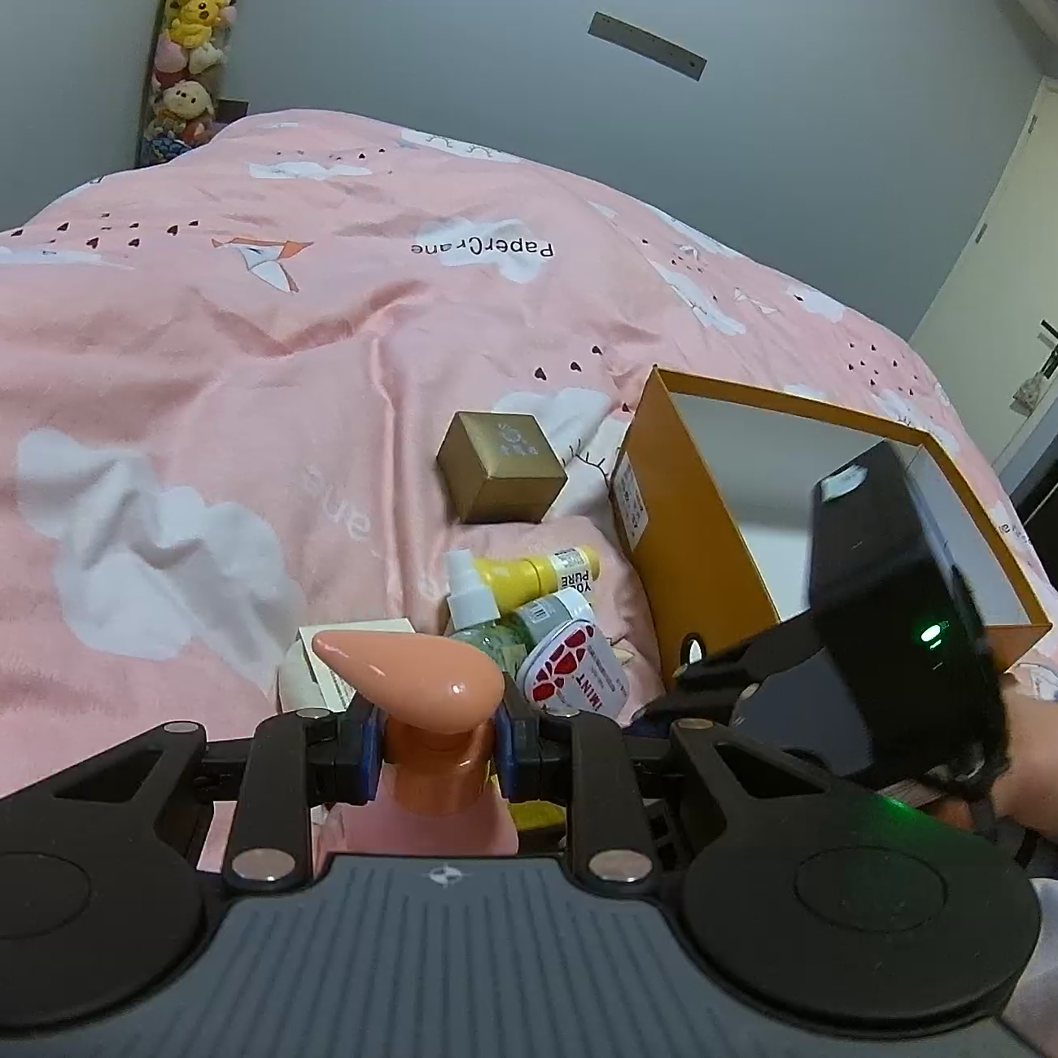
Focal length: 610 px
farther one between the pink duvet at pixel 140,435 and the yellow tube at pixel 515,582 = yellow tube
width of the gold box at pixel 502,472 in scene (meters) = 0.079
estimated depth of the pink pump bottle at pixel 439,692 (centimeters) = 11.2
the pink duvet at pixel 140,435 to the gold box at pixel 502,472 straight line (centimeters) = 20.2
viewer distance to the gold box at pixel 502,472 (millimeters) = 354
